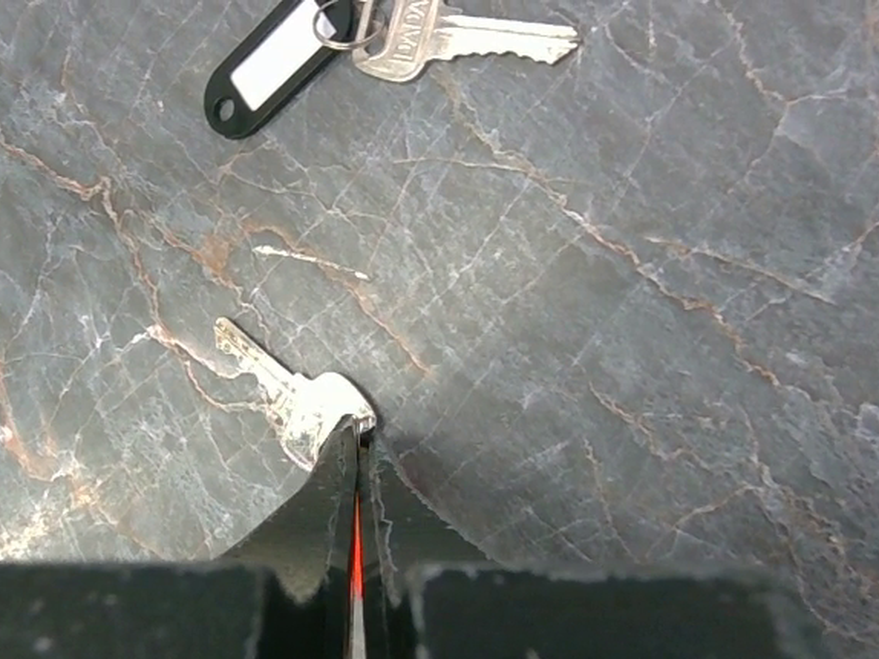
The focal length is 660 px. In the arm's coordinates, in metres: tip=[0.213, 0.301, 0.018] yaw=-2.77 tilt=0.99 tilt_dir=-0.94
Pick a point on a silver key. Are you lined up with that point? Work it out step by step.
Silver key: at (438, 34)
Going straight down, the gripper lands at: (375, 441)
Error right in the image ≈ 0.016 m
Error up in the image ≈ 0.096 m
Image right, in the arm's axes = (cos(yaw), sin(yaw)) = (cos(-2.77), sin(-2.77)) = (-0.932, -0.363)
Image up, in the arm's axes = (-sin(yaw), cos(yaw)) = (0.363, -0.932)
Move = error right × image right + error up × image up = 0.016 × (-0.932, -0.363) + 0.096 × (0.363, -0.932) = (0.020, -0.095) m
New position = tip + move = (0.213, 0.301) + (0.020, -0.095) = (0.233, 0.206) m
Distance to move = √(0.020² + (-0.095)²) = 0.097 m
Lined up (within 0.02 m)? 0.097 ≥ 0.02, so no
